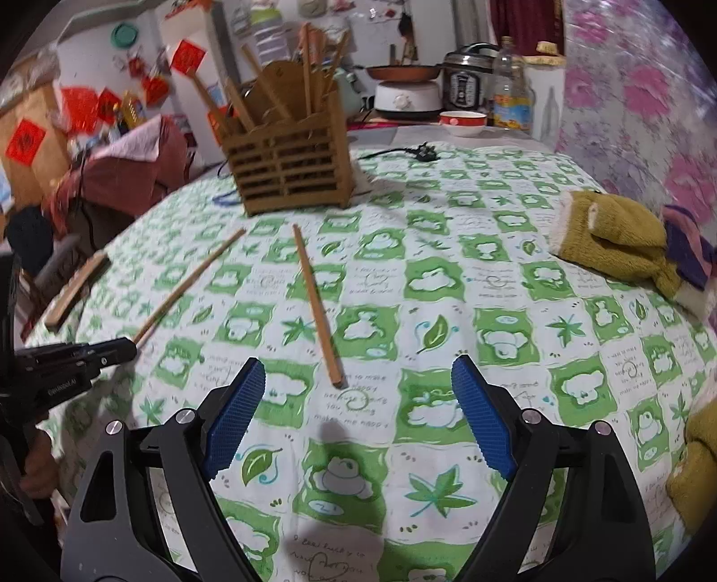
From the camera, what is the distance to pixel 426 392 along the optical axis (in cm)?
13.6

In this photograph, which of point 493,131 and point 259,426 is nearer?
point 259,426

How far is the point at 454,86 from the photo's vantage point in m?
0.652

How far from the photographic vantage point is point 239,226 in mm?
328

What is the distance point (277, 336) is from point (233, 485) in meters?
0.105

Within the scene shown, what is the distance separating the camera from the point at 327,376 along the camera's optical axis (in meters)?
0.155

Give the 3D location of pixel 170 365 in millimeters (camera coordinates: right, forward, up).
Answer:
(-145, 170, -62)

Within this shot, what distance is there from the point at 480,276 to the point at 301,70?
30.7 cm

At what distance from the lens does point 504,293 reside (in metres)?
0.180

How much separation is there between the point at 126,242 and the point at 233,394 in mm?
537

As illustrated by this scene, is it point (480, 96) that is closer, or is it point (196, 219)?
point (196, 219)

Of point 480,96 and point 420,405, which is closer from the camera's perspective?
point 420,405

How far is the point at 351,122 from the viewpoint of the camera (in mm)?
820

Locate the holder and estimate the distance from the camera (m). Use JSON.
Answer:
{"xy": [287, 169], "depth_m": 0.299}

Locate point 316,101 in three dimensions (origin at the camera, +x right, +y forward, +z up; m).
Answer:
(-0.045, 0.239, 0.192)

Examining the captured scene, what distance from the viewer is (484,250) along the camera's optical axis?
219mm

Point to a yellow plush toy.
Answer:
[618,241]

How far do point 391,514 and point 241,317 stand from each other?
0.172 meters

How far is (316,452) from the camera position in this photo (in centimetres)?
12.0
